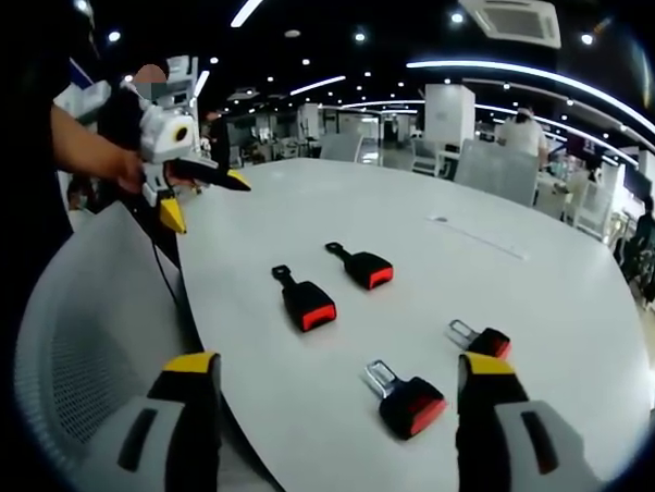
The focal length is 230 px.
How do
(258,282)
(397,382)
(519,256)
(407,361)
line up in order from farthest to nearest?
(519,256), (258,282), (407,361), (397,382)

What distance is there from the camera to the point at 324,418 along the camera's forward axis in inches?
6.63

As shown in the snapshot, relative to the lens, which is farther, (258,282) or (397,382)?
(258,282)

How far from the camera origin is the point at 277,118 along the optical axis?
575.2 cm

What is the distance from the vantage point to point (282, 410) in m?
0.175

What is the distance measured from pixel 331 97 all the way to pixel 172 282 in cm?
702.2

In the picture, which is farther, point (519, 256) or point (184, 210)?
point (184, 210)

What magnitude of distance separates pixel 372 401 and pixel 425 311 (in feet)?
0.495

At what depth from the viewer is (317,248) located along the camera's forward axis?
0.450m

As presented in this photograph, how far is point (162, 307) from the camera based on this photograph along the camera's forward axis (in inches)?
10.11

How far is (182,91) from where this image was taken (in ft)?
5.615

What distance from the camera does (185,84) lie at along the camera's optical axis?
1.566 metres

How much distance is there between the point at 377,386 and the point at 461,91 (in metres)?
5.292

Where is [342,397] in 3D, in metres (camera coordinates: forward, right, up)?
(0.188, 0.014, -0.147)

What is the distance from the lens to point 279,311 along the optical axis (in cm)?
29.9

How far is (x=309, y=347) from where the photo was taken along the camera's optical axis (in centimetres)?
24.6

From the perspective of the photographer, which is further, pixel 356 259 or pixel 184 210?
pixel 184 210

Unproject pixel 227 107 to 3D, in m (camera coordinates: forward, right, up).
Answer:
(5.230, -2.823, 3.984)

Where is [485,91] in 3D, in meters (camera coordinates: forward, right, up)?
(3.449, 3.646, 3.638)

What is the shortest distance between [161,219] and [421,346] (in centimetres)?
35.5

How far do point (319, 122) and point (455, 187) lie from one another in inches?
229.64

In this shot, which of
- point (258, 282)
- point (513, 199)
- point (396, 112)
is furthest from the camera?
point (396, 112)

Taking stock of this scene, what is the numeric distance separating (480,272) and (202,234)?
0.641 metres
